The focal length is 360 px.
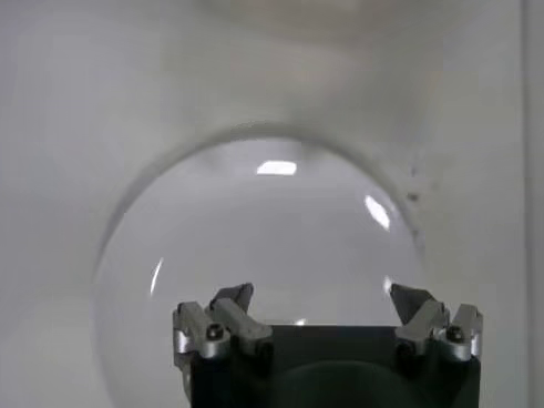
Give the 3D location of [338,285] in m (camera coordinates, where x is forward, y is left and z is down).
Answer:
(0.375, -0.070, 0.085)

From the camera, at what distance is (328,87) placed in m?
0.390

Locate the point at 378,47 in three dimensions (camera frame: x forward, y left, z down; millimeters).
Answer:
(400, -121, -177)

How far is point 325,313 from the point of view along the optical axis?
0.372 metres

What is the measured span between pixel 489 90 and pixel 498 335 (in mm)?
289

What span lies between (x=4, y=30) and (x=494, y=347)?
599 mm

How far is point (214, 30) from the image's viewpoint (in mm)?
382

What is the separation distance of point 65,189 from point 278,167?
200 millimetres

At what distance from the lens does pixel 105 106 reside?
1.197 ft

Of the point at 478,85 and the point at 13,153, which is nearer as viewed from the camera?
the point at 13,153

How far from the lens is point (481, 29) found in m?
0.418

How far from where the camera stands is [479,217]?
0.399 meters

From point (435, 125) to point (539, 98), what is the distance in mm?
143

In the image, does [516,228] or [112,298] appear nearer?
[112,298]

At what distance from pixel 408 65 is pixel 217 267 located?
0.307 m

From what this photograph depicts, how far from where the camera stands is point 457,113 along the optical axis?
40.6cm

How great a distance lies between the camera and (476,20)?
16.48 inches

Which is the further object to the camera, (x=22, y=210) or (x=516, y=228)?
(x=516, y=228)

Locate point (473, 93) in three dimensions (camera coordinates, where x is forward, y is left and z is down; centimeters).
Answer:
(41.0, -24.0, -13.2)

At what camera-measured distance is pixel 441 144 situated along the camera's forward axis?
1.314 ft

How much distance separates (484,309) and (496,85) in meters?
0.267
